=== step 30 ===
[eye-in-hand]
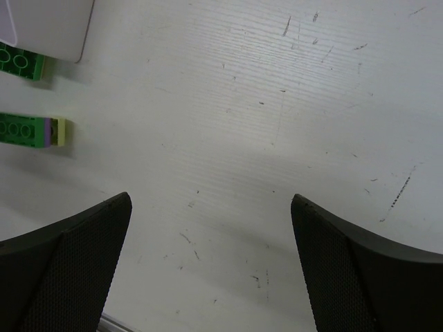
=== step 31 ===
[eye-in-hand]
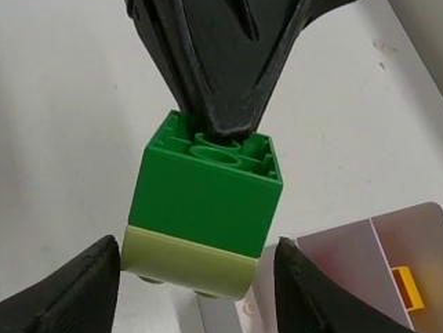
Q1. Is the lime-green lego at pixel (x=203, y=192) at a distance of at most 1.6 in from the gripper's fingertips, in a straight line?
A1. yes

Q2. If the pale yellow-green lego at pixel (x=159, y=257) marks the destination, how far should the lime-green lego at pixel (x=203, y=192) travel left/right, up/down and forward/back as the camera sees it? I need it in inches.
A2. left: 0.4, then down: 0.6, then forward: 0.2

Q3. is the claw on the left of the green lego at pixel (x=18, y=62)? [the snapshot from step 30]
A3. no

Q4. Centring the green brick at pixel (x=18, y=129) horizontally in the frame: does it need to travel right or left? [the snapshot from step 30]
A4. right

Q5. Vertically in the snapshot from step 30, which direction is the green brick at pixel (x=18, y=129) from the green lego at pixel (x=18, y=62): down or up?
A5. down

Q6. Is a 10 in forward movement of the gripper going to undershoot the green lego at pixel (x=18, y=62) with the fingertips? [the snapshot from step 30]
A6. no

